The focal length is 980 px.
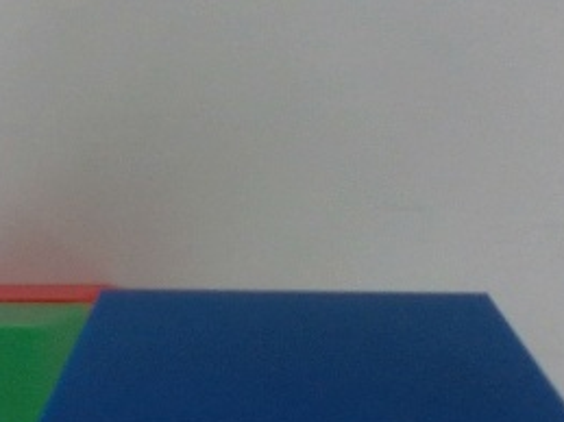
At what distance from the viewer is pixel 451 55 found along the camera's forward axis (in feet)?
0.941

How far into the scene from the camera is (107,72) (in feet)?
0.929

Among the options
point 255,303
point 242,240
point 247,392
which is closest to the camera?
point 247,392

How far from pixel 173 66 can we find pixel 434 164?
0.080 metres

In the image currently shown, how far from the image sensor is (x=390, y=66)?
0.938 ft

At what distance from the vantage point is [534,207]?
28.6cm

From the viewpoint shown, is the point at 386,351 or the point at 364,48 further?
the point at 364,48

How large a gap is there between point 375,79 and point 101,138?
81 mm

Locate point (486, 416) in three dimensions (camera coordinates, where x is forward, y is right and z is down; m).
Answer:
(0.109, 0.022, 0.023)

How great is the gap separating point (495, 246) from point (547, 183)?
0.023 m

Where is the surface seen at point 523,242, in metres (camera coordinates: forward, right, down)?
(0.285, 0.069, 0.009)

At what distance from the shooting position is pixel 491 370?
0.124 meters

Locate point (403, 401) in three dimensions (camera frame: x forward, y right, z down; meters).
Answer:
(0.113, 0.014, 0.022)

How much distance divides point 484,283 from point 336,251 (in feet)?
0.142

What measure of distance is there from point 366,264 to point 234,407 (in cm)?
17.8

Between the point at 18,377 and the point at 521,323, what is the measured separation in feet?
0.517

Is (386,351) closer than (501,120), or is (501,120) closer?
(386,351)

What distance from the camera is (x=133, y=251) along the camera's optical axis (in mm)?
282

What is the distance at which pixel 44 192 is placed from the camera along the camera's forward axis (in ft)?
0.923

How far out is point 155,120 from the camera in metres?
0.283

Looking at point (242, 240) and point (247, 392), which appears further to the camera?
point (242, 240)

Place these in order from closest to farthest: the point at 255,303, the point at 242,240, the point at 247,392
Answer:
the point at 247,392
the point at 255,303
the point at 242,240

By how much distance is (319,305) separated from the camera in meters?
0.152
